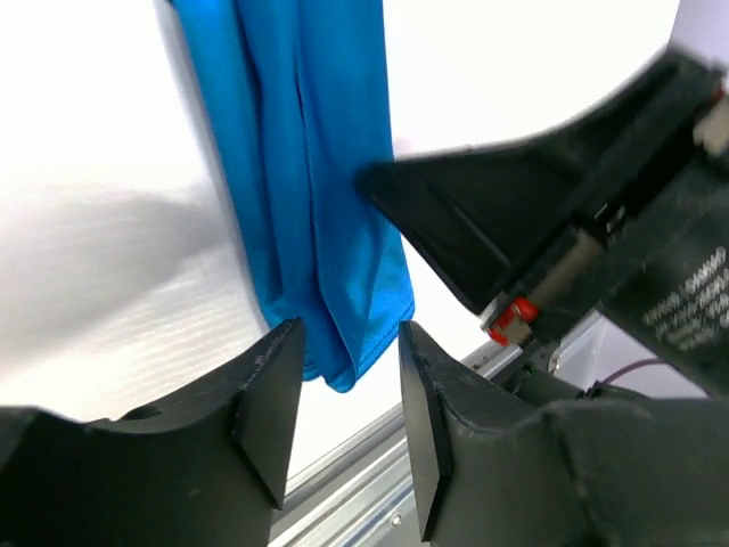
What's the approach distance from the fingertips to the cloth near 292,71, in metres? 0.072 metres
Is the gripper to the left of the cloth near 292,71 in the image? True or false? False
